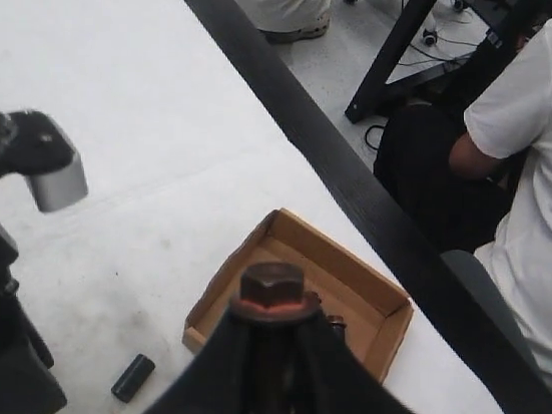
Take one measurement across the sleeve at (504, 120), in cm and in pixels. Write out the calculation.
Physical span ≈ 15.1 cm
Opposite edges: (479, 149), (551, 70)
Span in pixels = √((551 − 479)² + (149 − 70)²) = 107 px
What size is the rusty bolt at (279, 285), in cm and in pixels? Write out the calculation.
Physical span ≈ 1.4 cm
Opposite edges: (240, 285), (304, 285)
Span in pixels = 304 − 240 = 64 px
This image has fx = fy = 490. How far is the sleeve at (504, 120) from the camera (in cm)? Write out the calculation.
Distance = focal length × physical span ÷ span in pixels = 490 × 15.1 ÷ 107 = 69.1 cm
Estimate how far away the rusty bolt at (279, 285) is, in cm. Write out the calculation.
Distance = focal length × physical span ÷ span in pixels = 490 × 1.4 ÷ 64 = 10.7 cm
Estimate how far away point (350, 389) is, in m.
0.079
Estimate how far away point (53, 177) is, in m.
0.208
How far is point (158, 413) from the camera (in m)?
0.072
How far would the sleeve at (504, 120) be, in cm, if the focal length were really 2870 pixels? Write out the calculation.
Distance = focal length × physical span ÷ span in pixels = 2870 × 15.1 ÷ 107 = 405.0 cm
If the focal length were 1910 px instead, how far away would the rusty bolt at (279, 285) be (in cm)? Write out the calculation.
Distance = focal length × physical span ÷ span in pixels = 1910 × 1.4 ÷ 64 = 41.8 cm
